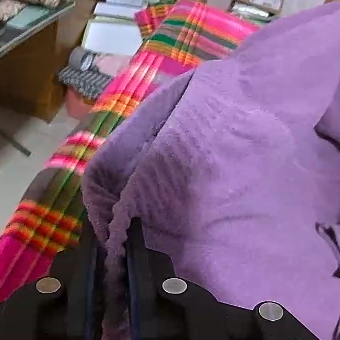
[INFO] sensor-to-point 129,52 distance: 1.143 meters
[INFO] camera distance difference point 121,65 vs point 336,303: 0.942 meters
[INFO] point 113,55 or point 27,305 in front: point 27,305
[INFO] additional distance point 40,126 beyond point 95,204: 1.026 meters
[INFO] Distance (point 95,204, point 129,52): 1.139 meters
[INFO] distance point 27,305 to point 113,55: 1.187 meters
